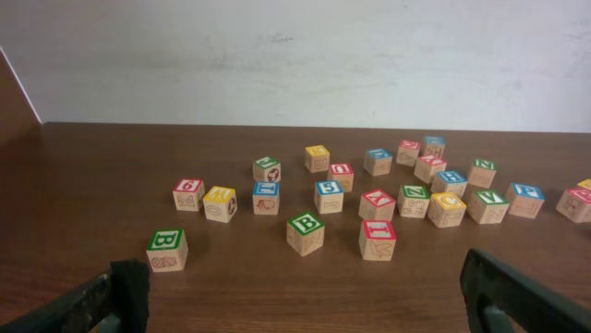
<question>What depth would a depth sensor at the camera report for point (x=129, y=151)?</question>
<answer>52.9 centimetres</answer>
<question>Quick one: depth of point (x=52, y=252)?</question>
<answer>32.4 centimetres</answer>
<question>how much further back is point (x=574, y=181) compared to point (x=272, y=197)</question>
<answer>9.4 centimetres</answer>
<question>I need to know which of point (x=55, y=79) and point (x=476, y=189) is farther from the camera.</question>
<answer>Point (x=55, y=79)</answer>
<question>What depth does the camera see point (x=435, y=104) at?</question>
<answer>59.7 centimetres</answer>
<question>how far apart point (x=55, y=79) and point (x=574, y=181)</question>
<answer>94.2 centimetres</answer>
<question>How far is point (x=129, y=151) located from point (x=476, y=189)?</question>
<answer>56.9 centimetres</answer>
